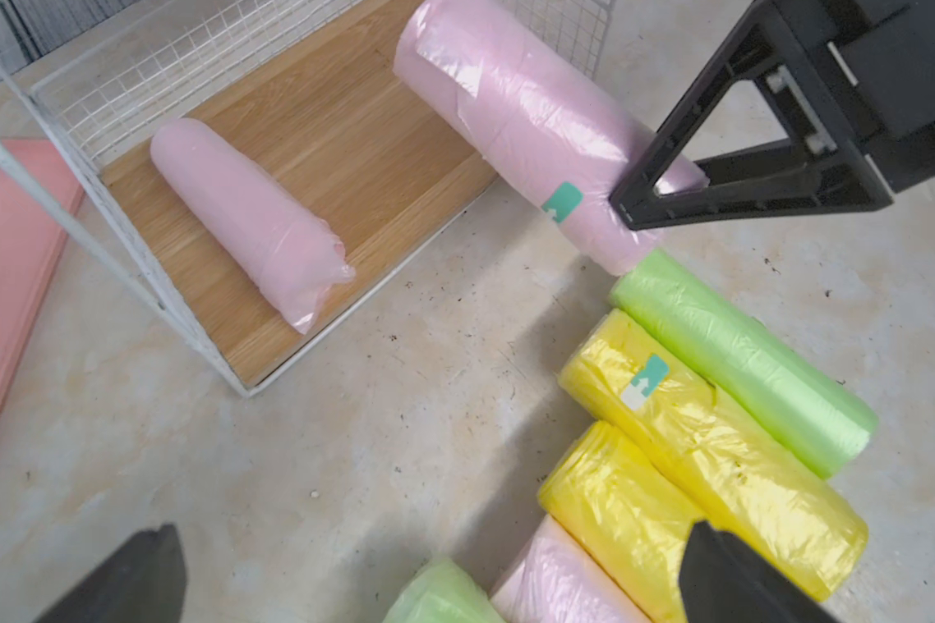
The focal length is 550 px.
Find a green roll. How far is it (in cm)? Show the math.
Position in the image: (803, 409)
Endpoints: (721, 387), (769, 331)
Apparent size = sqrt((769 - 721)^2 + (387 - 331)^2) = 74 px
Real size ≈ 3.5 cm
Distance = focal length * real size / apparent size = 550 * 3.5 / 74 = 26.0 cm
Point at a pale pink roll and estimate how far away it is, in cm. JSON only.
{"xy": [283, 245], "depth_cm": 29.5}
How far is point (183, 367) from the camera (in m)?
0.32
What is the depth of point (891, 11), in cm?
13.4
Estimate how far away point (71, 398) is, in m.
0.31
